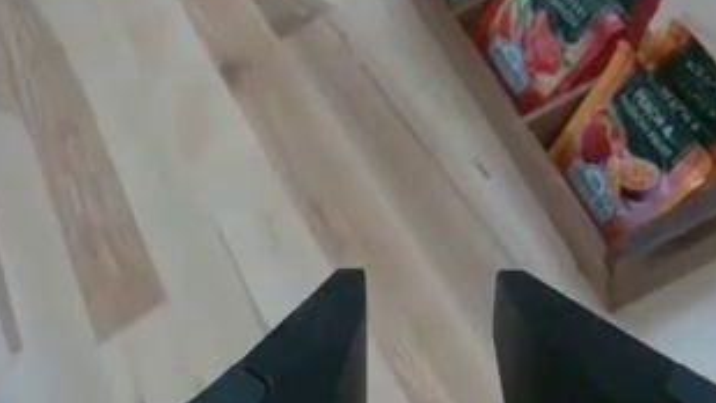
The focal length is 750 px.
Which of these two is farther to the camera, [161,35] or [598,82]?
[161,35]

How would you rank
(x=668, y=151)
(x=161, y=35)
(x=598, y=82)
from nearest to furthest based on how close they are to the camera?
(x=668, y=151) < (x=598, y=82) < (x=161, y=35)

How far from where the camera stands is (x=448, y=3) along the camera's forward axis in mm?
416

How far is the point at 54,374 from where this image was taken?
420 mm

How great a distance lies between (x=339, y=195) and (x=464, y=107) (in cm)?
8.4

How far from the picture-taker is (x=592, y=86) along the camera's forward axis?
33.3cm

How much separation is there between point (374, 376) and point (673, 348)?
135 mm

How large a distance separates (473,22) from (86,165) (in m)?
0.262

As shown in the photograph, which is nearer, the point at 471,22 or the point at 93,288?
the point at 471,22

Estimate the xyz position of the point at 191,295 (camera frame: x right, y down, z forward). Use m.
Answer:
(-0.091, 0.051, 0.415)

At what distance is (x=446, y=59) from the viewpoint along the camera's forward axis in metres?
0.429

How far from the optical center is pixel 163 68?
49.7 cm

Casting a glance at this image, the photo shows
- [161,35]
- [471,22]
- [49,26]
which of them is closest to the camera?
[471,22]

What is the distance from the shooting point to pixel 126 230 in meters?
0.448

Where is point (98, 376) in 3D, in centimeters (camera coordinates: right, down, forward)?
(-14.0, 9.4, 41.1)

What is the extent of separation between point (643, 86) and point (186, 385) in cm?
26.4

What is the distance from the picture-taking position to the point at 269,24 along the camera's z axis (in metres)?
0.484

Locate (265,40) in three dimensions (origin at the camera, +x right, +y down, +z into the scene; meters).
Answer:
(-0.059, -0.103, 0.479)

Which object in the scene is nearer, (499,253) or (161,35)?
(499,253)

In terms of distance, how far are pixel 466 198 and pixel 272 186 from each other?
0.369 feet

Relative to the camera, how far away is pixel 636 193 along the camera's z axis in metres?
0.310

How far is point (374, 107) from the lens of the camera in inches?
16.93

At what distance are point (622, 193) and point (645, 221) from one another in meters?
0.016
